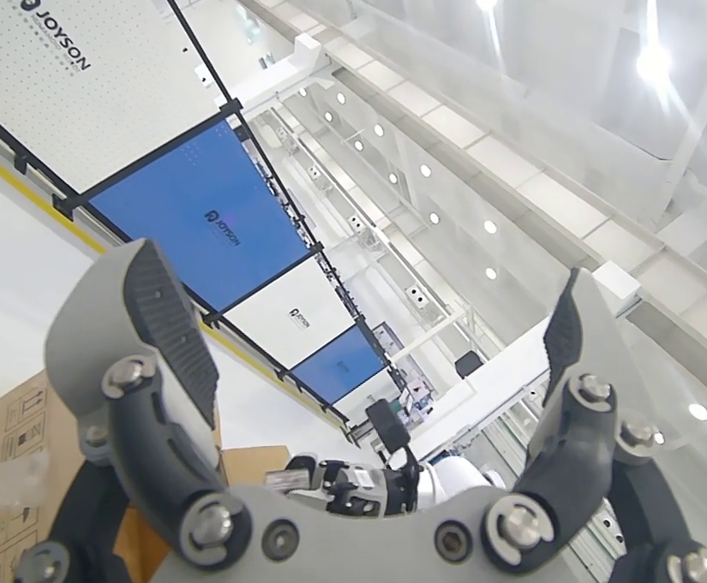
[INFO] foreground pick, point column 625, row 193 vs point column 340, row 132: point column 625, row 193
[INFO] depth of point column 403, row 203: 12.34m
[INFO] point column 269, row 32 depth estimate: 12.15m
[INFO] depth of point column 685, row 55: 6.45m
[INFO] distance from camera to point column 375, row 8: 10.73m
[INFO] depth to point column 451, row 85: 10.43m
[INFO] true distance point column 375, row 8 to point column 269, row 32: 3.58m
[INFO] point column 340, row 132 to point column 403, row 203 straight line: 3.06m
